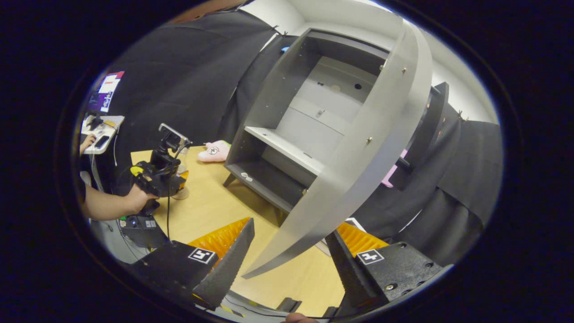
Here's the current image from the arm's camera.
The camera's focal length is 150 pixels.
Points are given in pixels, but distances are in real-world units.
How far is pixel column 357, row 108 away from pixel column 326, row 135? Answer: Approx. 9.3 inches.
Pixel column 326, row 135 closer than pixel column 307, row 164? Reply YES or NO. Answer: NO.
Guess how far pixel column 349, row 235 is from the lens. Answer: Approx. 3.9 inches.
Which one's further back, pixel column 351, row 236 or pixel column 357, row 108? Answer: Pixel column 357, row 108.
Camera distance of pixel column 193, row 81? Answer: Approx. 26.7 inches.
What is the direct line distance between pixel column 323, row 69 and pixel column 193, row 81? Answer: Approx. 32.7 inches.
Find the depth of pixel column 323, row 69. Answer: Approx. 25.7 inches.
What's the 3D distance pixel column 307, row 164 to pixel column 351, row 236? Answer: Approx. 14.8 inches.
